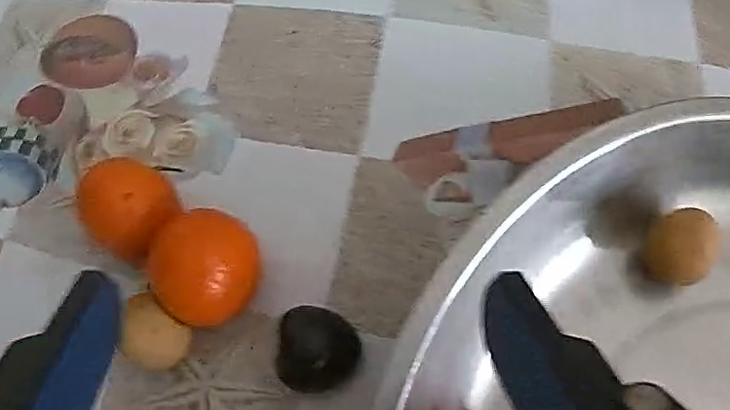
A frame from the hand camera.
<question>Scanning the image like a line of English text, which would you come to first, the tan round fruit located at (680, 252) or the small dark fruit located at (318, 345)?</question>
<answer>the small dark fruit</answer>
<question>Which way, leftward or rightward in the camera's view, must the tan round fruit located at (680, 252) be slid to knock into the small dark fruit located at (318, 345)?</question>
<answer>leftward</answer>
